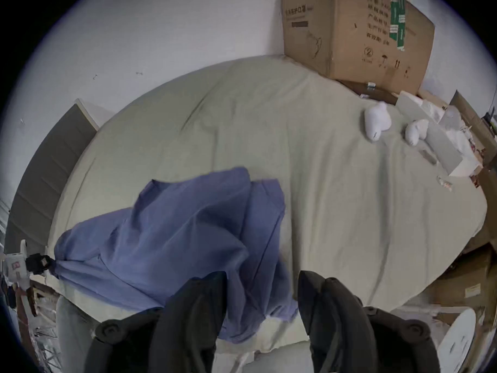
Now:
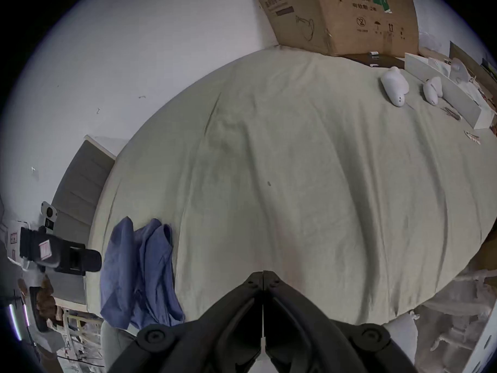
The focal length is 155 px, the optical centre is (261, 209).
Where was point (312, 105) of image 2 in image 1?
[285, 124]
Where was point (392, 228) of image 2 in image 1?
[323, 257]
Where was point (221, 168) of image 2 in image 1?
[185, 169]
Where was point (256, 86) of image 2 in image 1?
[242, 92]
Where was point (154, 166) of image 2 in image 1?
[129, 150]
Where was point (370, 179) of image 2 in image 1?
[313, 208]
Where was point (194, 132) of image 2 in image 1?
[173, 126]
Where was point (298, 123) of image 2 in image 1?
[265, 140]
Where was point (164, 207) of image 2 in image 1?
[130, 194]
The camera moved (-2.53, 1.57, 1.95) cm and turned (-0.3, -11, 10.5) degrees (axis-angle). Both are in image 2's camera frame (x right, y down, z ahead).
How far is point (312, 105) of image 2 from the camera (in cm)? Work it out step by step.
Match in image 1: (285, 124)
Lens distortion: too large to triangulate
Depth by eye ≈ 20.9 cm
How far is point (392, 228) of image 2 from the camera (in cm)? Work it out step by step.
Match in image 1: (323, 257)
Lens distortion: too large to triangulate
Depth by eye ≈ 11.1 cm
